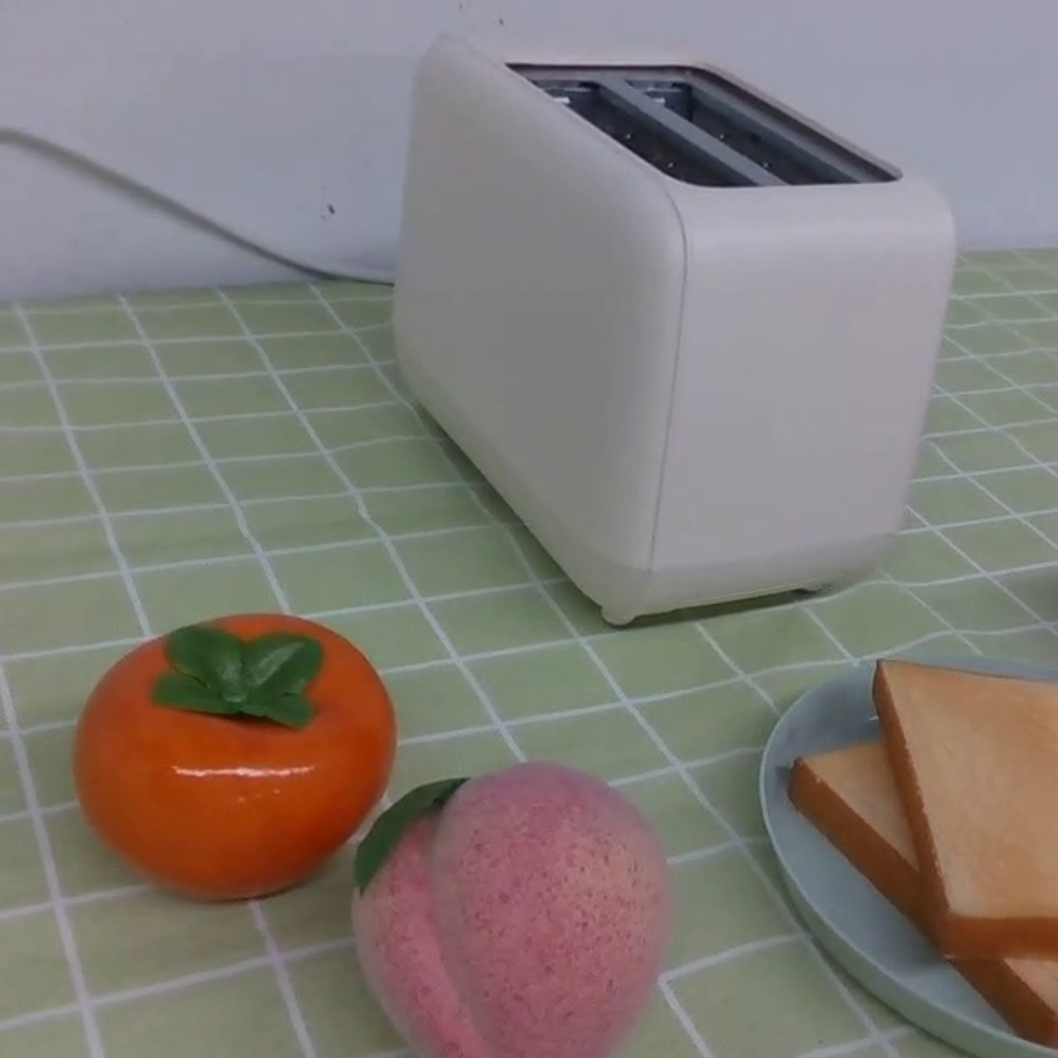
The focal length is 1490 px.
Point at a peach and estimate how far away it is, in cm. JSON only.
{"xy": [514, 931], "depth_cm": 33.7}
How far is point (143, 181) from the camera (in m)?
0.711
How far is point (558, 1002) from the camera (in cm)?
33.9
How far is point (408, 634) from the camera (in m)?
0.525
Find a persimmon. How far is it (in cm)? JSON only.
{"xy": [232, 750], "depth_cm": 37.6}
